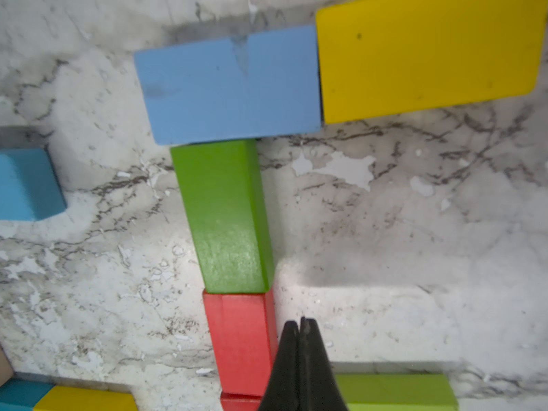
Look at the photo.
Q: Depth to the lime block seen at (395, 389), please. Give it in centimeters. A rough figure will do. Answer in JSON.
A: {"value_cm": 11}
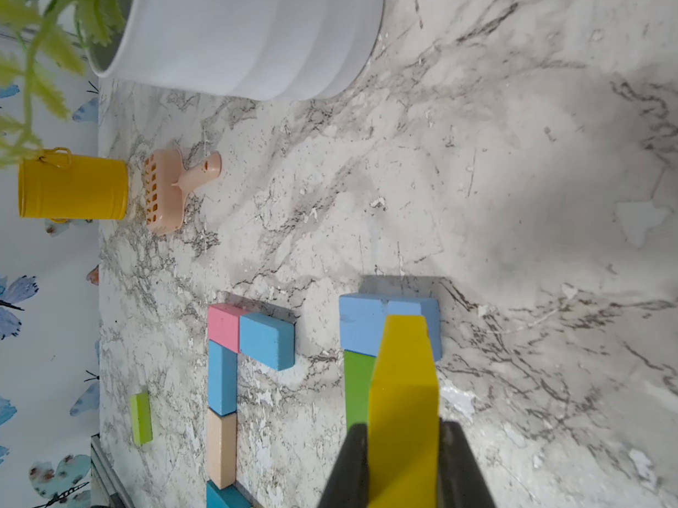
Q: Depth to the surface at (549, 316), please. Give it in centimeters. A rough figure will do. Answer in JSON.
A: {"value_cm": 14}
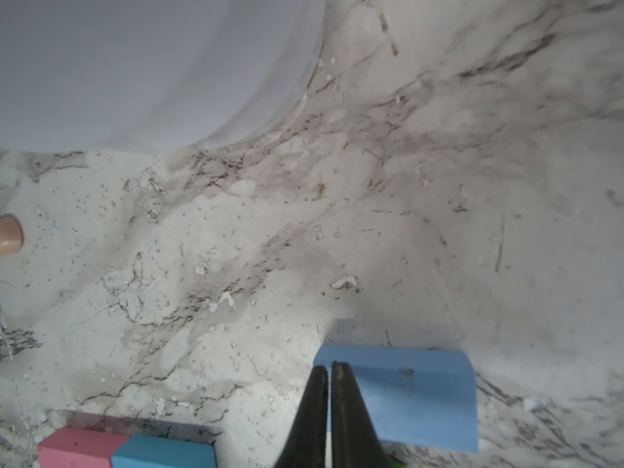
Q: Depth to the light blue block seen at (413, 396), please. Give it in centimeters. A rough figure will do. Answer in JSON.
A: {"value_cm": 9}
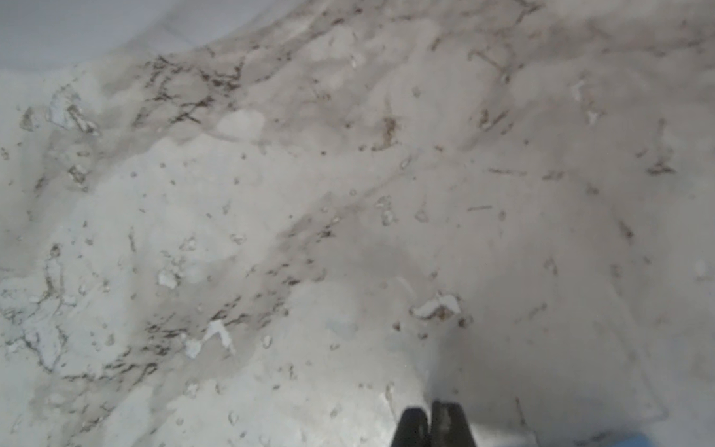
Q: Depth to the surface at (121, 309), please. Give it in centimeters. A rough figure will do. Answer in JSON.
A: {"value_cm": 14}
